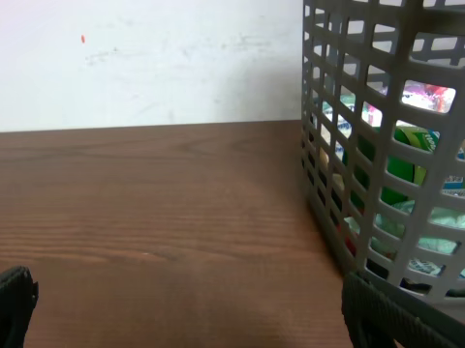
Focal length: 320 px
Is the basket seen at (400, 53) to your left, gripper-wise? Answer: no
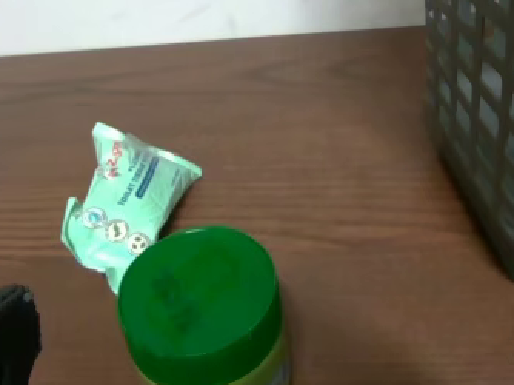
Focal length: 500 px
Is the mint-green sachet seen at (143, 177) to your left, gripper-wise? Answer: yes
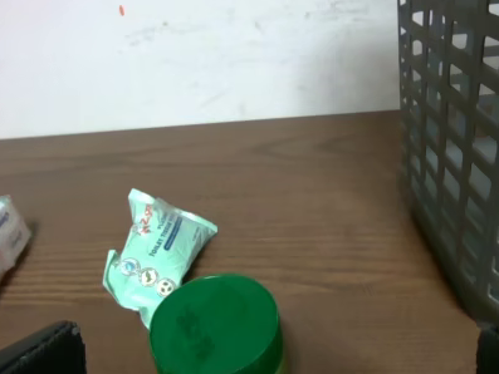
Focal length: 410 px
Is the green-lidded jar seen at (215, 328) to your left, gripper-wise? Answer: yes
